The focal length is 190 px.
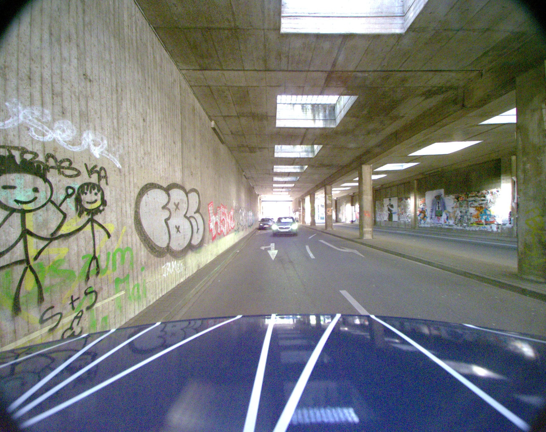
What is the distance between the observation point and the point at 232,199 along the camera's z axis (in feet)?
34.6

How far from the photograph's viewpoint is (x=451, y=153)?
10875mm

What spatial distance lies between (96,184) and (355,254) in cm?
795

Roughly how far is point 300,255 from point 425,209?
15.0 metres

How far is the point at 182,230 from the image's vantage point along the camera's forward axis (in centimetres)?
455

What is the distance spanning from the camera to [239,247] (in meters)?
10.1

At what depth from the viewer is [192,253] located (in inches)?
200

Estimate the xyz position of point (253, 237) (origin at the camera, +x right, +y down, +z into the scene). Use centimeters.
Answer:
(-160, 156, 1517)

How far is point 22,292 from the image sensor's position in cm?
163

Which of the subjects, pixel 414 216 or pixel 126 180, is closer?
pixel 126 180

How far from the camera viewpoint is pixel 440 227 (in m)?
15.2

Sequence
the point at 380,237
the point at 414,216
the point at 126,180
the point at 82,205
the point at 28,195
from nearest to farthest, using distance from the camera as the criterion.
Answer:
the point at 28,195 < the point at 82,205 < the point at 126,180 < the point at 380,237 < the point at 414,216

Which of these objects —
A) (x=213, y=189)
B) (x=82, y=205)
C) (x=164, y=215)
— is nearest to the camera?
(x=82, y=205)

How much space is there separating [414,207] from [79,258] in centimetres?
2178

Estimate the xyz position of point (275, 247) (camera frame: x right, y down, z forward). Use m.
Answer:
(0.05, 1.56, 10.29)

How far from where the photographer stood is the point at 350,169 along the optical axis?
12.0 m

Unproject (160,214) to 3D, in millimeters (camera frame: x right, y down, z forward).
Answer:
(-2161, -64, 3646)

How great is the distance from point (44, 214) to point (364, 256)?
8.01 meters

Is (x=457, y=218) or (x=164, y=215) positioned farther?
(x=457, y=218)

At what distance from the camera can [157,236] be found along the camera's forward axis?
3.59 m

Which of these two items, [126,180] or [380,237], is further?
[380,237]

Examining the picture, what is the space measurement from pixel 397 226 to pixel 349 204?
43.6 feet

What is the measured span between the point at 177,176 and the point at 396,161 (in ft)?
41.6
